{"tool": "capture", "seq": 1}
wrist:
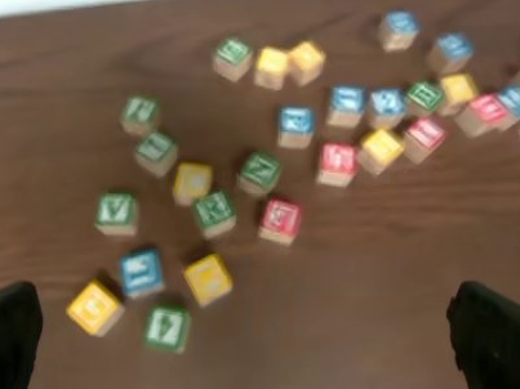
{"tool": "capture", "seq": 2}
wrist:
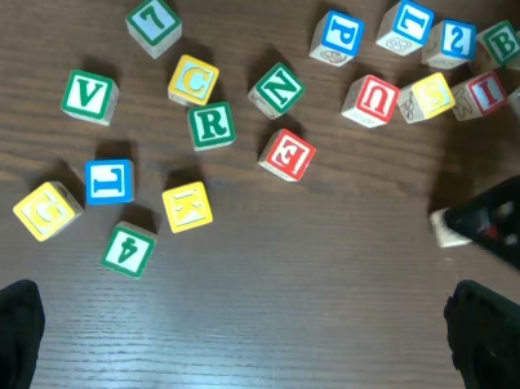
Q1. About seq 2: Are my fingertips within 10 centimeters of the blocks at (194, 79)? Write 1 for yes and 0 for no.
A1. 0

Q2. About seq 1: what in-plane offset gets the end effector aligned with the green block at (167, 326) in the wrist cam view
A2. 6.0 centimeters left and 19.9 centimeters down

